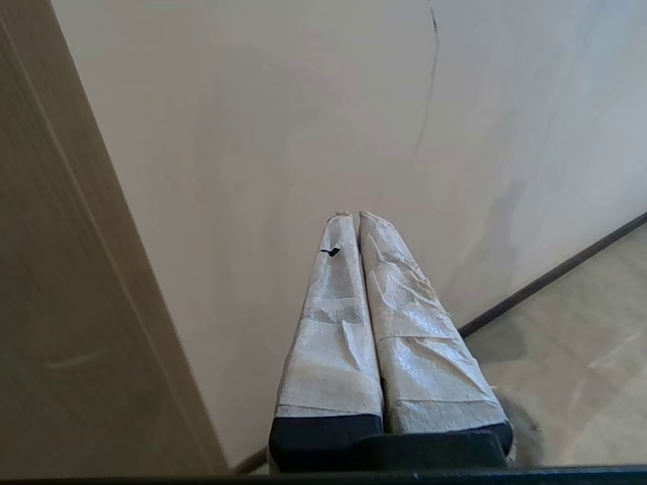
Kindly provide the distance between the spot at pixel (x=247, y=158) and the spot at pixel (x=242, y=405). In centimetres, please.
43.9 cm
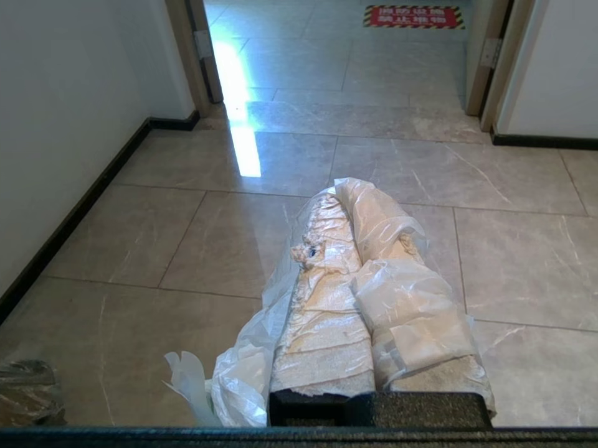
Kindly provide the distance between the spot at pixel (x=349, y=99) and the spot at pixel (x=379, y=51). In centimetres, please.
56.1 cm
